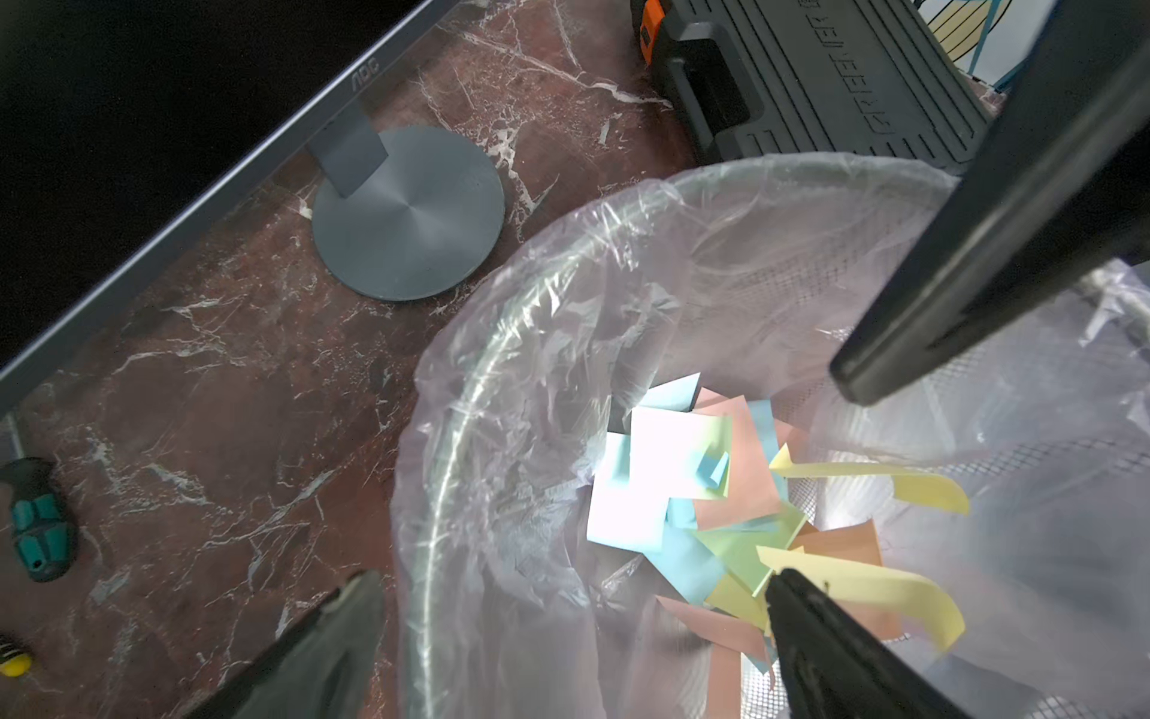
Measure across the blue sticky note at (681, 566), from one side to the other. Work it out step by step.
Physical span ≈ 3.2 cm
Edge pixels: (668, 581), (702, 544)
Apparent span = √((702 − 668)² + (581 − 544)²) = 50 px
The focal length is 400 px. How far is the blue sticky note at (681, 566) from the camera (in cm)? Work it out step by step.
Distance from the camera = focal length × physical span ÷ apparent span = 400 × 3.2 ÷ 50 = 25.6 cm
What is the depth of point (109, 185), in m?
0.19
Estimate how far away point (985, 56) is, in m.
0.54
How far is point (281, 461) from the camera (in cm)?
36.1
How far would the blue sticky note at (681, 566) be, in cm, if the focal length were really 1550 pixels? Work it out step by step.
Distance from the camera = focal length × physical span ÷ apparent span = 1550 × 3.2 ÷ 50 = 99.2 cm
